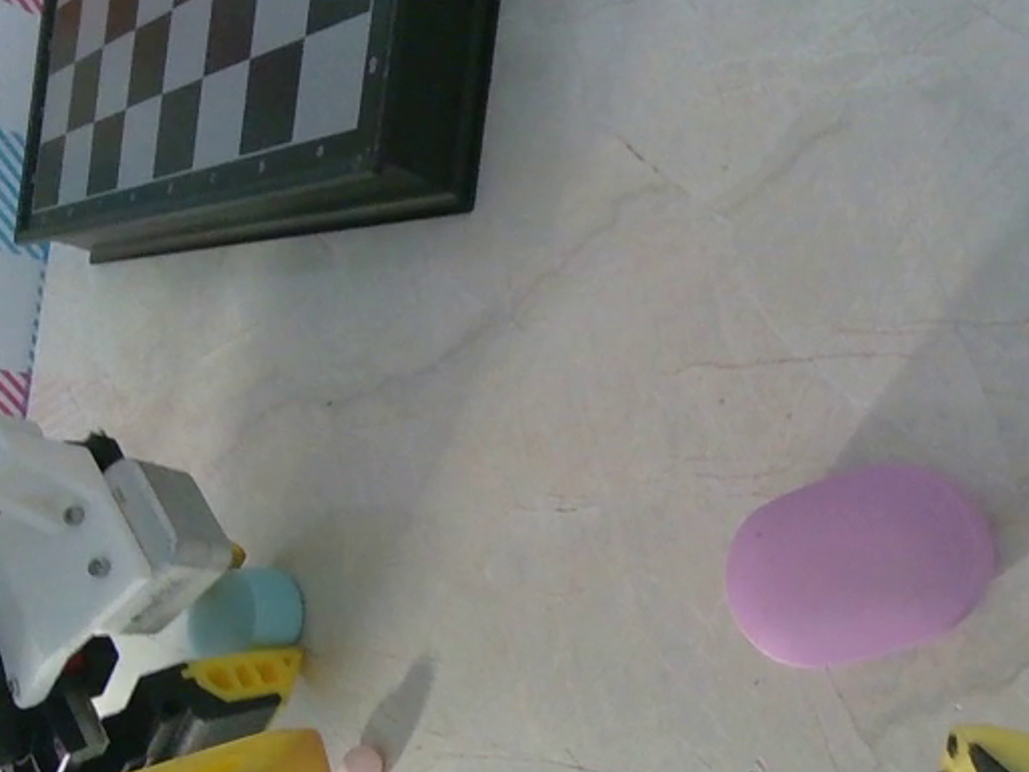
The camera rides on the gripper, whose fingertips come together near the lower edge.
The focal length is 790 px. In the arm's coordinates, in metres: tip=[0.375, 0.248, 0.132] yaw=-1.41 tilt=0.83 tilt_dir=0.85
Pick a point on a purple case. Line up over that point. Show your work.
Purple case: at (865, 561)
Spot straight below the gripper: (913, 674)
Offset right in the picture ≈ -0.001 m
Offset up in the picture ≈ 0.026 m
Picture right, in the arm's axes = (cos(yaw), sin(yaw)) = (cos(-1.41), sin(-1.41)) = (0.160, -0.987)
Picture up, in the arm's axes = (-sin(yaw), cos(yaw)) = (0.987, 0.160)
Move = offset right × picture right + offset up × picture up = -0.001 × (0.160, -0.987) + 0.026 × (0.987, 0.160) = (0.026, 0.005) m
New position = tip + move = (0.375, 0.248) + (0.026, 0.005) = (0.401, 0.253) m
Distance to move = √(0.026² + 0.005²) = 0.026 m
Lined up already (within 0.02 m)? 0.026 ≥ 0.02, so no
